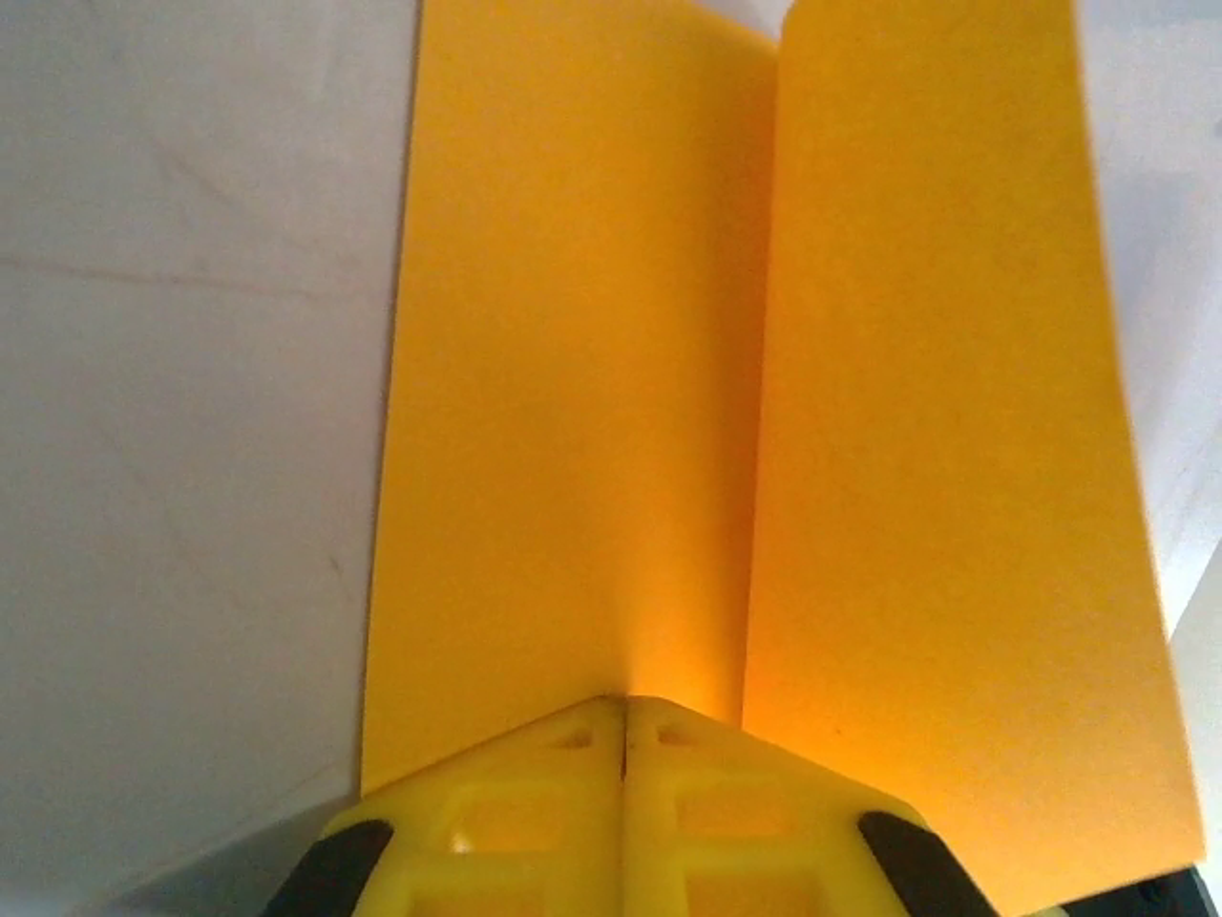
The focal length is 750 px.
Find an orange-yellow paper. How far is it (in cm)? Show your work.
Location: (957, 648)
Edge pixels: (761, 480), (1125, 423)
Span in pixels = √((1125 - 761)² + (480 - 423)²) = 368 px
Actual span ≈ 3.9 cm
Depth = focal length · actual span / span in pixels = 750 · 3.9 / 368 = 7.9 cm
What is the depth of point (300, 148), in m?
0.046
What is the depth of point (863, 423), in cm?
8.4
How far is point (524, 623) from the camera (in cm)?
7.4
